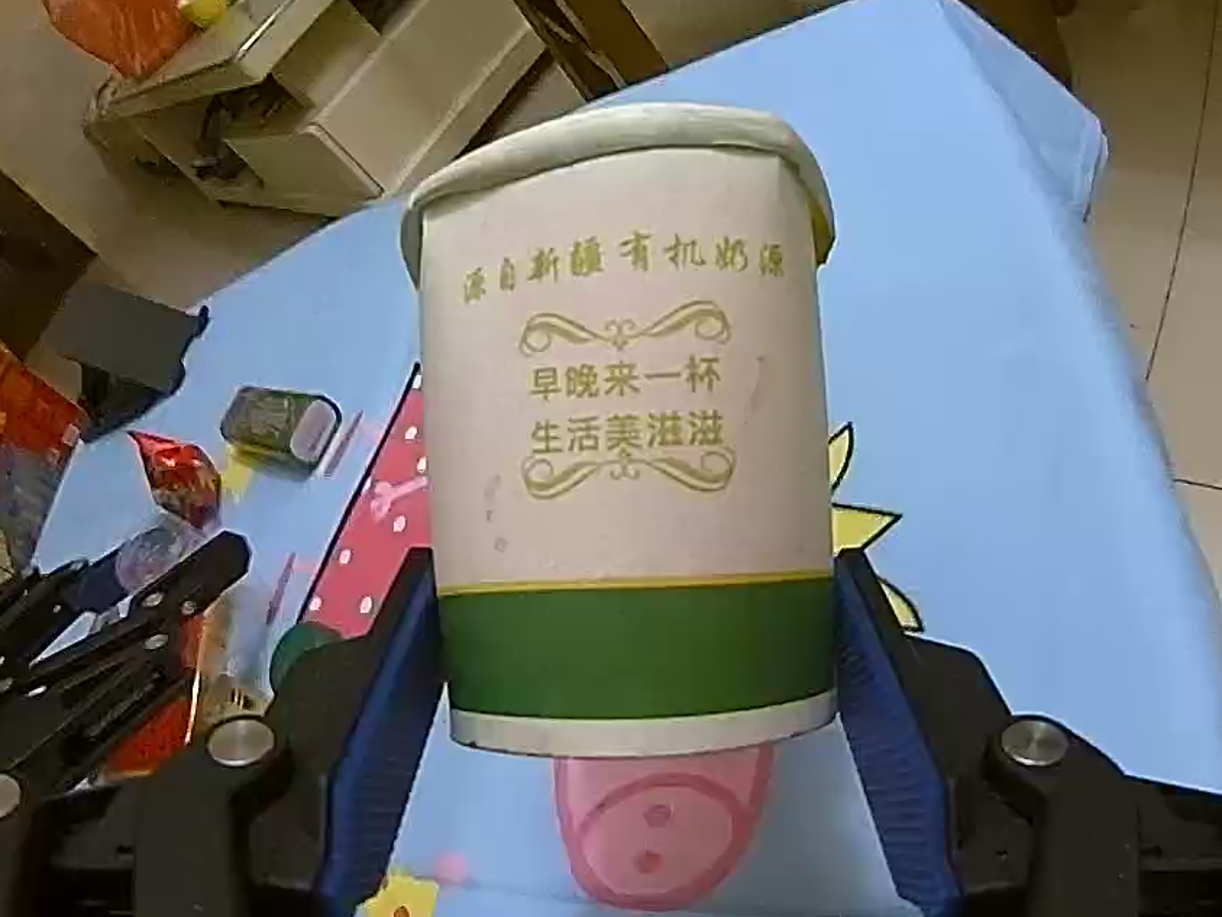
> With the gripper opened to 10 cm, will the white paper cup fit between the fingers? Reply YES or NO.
YES
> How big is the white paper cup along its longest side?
Approximately 7.4 cm.
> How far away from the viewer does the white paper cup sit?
Its depth is about 9.9 cm.
